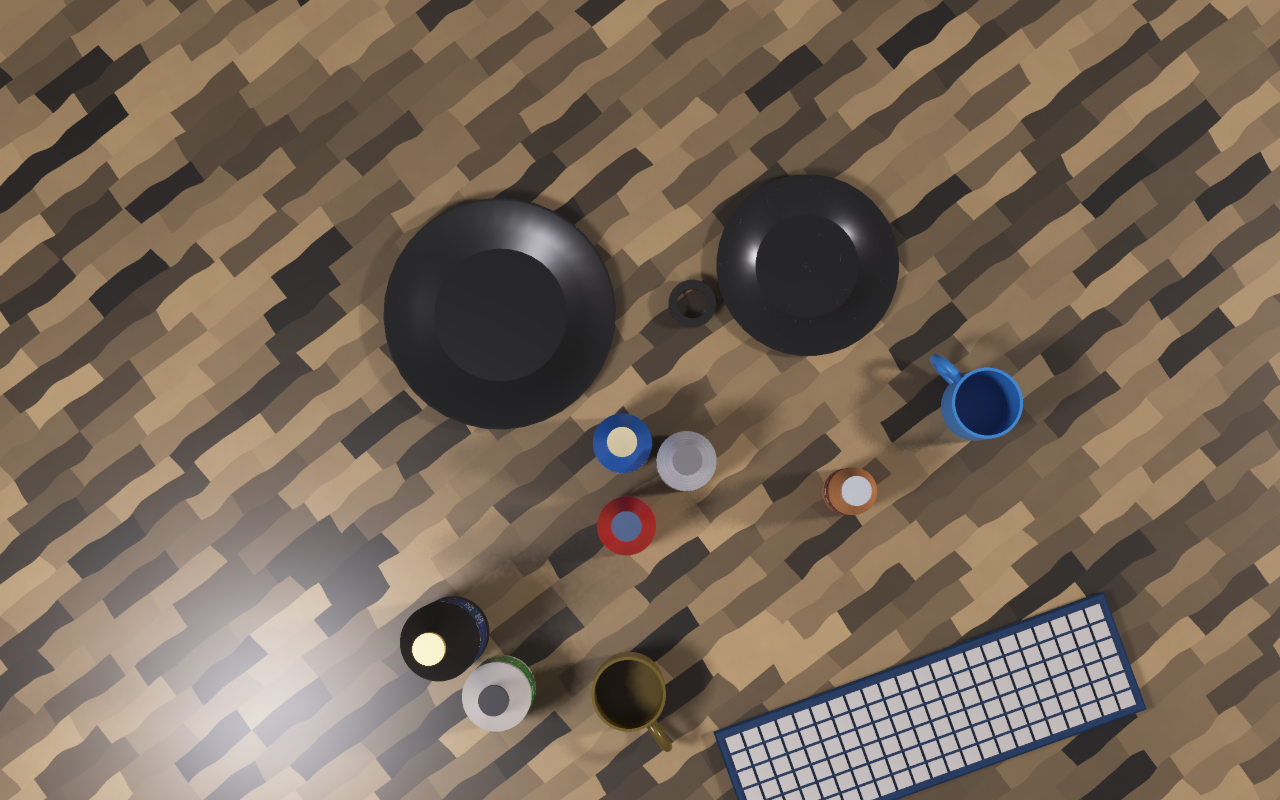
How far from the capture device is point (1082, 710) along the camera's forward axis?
254.3 centimetres

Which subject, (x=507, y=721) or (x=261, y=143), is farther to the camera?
(x=261, y=143)

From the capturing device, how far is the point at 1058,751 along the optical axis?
2.555 m

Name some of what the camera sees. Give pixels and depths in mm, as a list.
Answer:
- bottle [499,693]: 2389 mm

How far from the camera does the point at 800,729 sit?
100.09 inches

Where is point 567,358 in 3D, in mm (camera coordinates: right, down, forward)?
(-76, -44, 2564)

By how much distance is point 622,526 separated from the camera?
241.9 centimetres

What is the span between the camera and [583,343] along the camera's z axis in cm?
256.2

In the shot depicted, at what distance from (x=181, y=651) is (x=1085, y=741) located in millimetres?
953

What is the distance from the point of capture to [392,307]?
2556mm

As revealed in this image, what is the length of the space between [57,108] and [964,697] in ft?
3.739

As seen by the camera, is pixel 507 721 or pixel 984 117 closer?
pixel 507 721

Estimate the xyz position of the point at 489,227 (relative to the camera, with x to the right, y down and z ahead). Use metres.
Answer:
(-0.158, -0.182, 2.567)

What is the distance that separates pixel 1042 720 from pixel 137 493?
97.8cm

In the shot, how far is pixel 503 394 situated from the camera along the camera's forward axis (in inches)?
100.89

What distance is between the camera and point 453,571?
2.563 meters

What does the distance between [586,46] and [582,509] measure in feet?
1.611
